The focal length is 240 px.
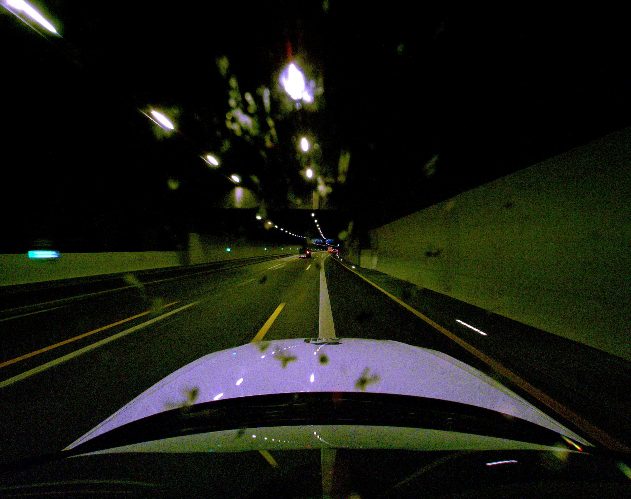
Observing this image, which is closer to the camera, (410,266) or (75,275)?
(410,266)

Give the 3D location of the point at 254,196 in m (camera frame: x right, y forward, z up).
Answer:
(-5.89, 21.29, 4.57)

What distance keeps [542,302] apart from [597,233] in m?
1.43

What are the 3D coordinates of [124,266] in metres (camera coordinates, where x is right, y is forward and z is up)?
(-12.46, 15.03, -1.14)

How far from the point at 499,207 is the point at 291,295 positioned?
608 centimetres

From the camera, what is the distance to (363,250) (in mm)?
19564

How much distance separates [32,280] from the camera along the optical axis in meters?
10.2

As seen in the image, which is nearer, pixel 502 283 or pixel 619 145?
pixel 619 145

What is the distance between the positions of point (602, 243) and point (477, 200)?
2785 millimetres

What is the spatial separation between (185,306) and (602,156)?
8692 mm

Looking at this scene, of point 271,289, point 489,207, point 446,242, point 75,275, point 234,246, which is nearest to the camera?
point 489,207

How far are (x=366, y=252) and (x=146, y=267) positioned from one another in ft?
53.4

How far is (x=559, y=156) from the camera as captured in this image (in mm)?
3837

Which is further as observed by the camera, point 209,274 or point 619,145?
point 209,274

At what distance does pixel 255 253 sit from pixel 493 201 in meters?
40.5

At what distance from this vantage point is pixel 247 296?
7.78 meters

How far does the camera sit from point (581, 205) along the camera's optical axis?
3700 millimetres

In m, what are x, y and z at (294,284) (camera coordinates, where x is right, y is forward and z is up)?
(-1.13, 10.39, -1.57)

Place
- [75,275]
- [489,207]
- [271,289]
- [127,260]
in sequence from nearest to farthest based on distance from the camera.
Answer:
[489,207], [271,289], [75,275], [127,260]

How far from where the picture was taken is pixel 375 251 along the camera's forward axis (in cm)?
1749

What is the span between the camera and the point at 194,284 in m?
10.4

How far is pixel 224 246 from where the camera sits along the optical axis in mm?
29372

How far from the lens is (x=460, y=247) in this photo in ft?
23.0
